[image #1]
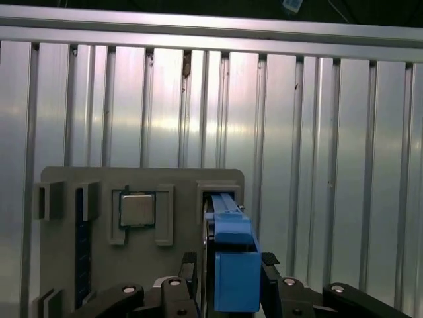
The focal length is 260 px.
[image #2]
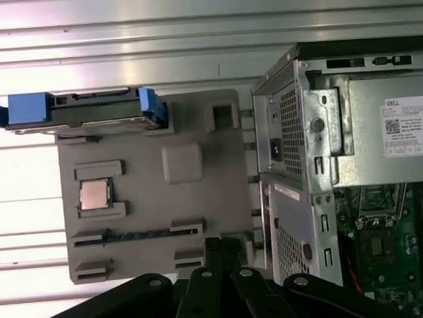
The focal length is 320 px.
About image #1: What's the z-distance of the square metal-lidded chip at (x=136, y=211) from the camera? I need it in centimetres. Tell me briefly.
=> The distance from the camera to the square metal-lidded chip at (x=136, y=211) is 25.6 cm.
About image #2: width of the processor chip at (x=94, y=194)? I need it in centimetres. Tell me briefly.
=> The processor chip at (x=94, y=194) is approximately 3.3 cm in width.
